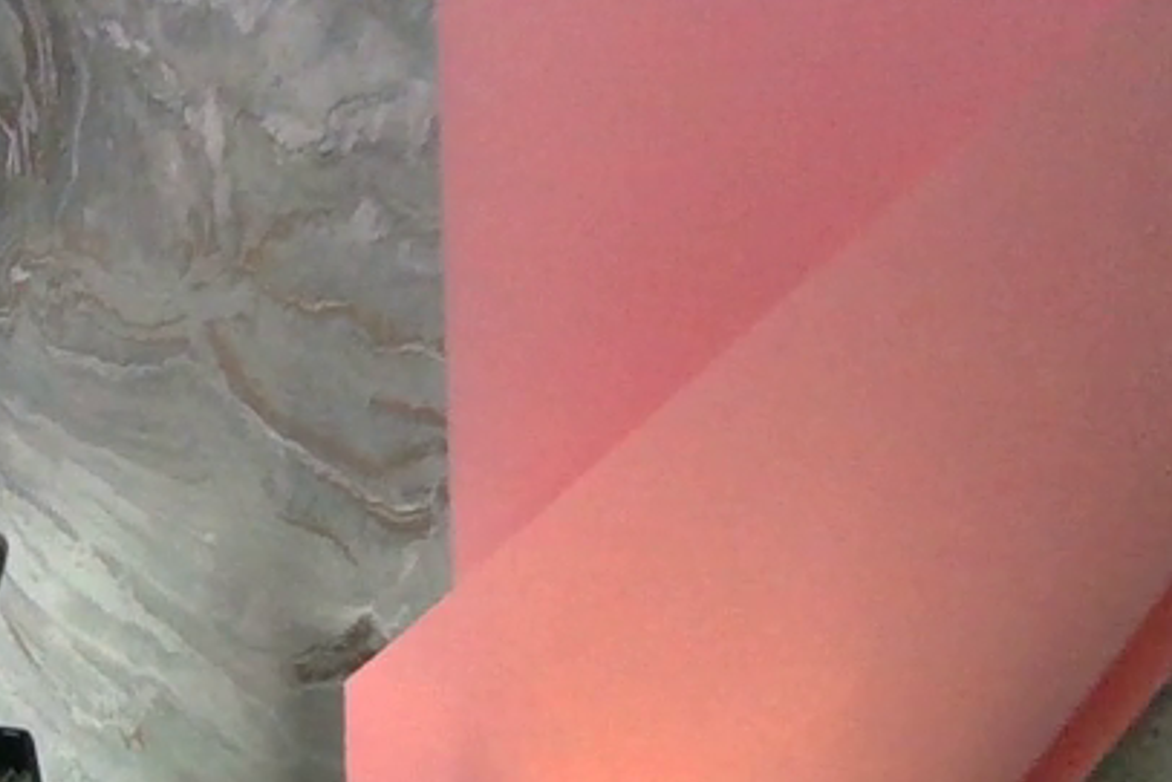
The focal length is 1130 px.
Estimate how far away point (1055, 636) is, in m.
0.071
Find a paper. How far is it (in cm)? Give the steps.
Pixel: (783, 647)
Endpoints: (705, 275), (1084, 699)
Apparent size = √((1084 - 705)² + (699 - 275)²) = 569 px
True size ≈ 4.0 cm
Depth = focal length · true size / apparent size = 1130 · 4.0 / 569 = 7.9 cm
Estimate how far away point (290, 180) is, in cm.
13.8
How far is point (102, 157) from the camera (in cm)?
18.0
